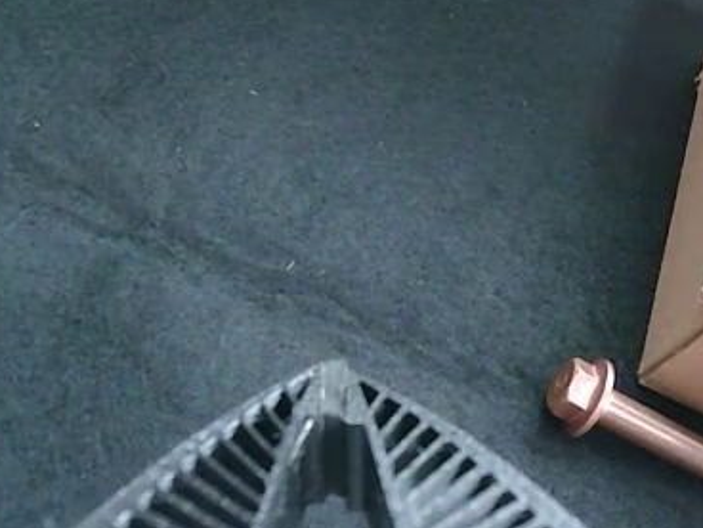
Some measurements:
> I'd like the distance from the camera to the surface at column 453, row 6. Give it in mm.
286
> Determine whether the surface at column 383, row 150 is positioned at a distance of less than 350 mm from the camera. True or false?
true
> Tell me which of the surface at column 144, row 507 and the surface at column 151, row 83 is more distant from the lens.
surface at column 151, row 83
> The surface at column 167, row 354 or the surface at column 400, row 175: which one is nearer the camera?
surface at column 167, row 354
